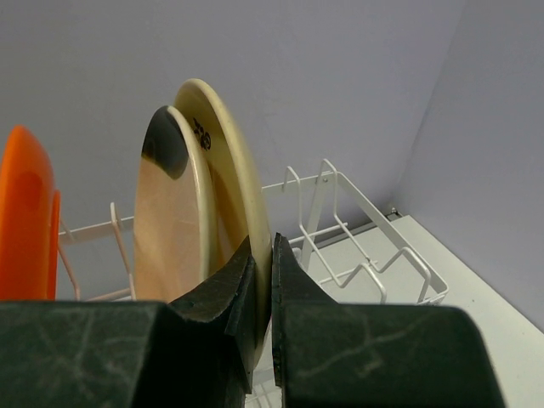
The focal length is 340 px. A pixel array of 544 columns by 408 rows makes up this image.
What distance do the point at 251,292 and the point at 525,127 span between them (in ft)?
1.591

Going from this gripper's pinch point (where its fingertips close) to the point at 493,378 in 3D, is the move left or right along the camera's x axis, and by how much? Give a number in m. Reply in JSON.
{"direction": "right", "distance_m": 0.025}

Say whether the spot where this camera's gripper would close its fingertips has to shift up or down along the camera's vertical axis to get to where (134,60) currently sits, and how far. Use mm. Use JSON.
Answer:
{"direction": "up", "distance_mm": 148}

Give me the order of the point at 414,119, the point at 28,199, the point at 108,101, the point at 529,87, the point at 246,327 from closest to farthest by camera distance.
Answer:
the point at 246,327, the point at 28,199, the point at 108,101, the point at 529,87, the point at 414,119

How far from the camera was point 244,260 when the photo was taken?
0.110m

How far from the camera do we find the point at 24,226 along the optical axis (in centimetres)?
12.6

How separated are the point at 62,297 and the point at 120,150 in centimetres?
22.5

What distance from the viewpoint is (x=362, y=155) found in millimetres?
550

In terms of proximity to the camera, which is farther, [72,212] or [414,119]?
[414,119]

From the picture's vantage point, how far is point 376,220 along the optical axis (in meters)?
0.296

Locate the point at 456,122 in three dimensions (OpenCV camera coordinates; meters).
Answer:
(0.277, -0.123, 0.514)

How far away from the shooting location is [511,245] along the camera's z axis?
48.8 cm

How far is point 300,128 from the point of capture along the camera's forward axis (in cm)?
44.8

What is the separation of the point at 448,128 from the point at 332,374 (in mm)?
581

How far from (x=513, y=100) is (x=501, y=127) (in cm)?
3.9

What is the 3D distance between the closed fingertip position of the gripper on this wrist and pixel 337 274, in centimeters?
41.8

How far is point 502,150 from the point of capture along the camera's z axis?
462mm

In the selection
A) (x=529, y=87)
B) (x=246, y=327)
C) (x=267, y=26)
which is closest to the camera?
(x=246, y=327)

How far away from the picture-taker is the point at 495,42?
1.416 ft

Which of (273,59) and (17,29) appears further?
(273,59)

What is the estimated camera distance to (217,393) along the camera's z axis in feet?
0.201

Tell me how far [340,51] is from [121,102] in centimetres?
25.7

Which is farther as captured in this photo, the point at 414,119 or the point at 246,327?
the point at 414,119

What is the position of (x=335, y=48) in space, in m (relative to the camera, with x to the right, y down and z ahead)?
(0.068, -0.185, 0.397)

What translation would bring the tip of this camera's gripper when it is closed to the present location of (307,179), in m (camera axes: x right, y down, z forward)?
(0.033, -0.040, 0.174)

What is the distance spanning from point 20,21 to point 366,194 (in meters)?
0.536

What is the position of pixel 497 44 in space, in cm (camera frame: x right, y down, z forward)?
(28.6, -20.6, 43.1)
